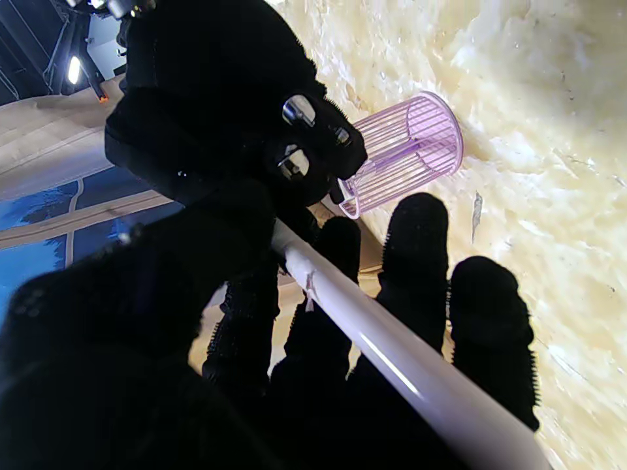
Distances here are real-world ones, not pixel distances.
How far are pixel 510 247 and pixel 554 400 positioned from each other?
6.25 inches

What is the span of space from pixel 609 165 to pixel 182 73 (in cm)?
22.0

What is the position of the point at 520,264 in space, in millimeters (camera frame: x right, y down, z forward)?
(167, 25, 308)

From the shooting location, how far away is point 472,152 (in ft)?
0.986

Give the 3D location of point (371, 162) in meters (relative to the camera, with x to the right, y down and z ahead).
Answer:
(0.050, -0.063, 0.321)

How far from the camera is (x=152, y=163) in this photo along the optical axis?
0.449 ft

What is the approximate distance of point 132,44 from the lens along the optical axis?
133 mm

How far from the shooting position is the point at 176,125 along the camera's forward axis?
142 mm

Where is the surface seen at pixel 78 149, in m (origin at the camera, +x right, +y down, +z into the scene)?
(-0.697, -0.255, 0.995)

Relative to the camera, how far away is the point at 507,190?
11.17 inches

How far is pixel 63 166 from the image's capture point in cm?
97.9

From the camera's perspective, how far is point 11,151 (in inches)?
38.24

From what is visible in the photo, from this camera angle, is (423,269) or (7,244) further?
(7,244)

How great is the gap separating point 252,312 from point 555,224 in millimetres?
225

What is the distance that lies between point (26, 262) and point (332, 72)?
640 mm

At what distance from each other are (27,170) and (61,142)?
0.408 feet

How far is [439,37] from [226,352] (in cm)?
27.3

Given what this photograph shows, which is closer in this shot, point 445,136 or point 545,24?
point 545,24

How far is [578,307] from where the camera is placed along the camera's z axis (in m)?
0.270

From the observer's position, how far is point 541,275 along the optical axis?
291 millimetres

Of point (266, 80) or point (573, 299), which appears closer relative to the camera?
point (266, 80)

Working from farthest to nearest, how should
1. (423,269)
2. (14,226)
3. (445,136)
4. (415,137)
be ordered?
(14,226), (415,137), (445,136), (423,269)

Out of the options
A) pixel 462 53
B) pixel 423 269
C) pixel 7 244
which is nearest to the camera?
pixel 423 269
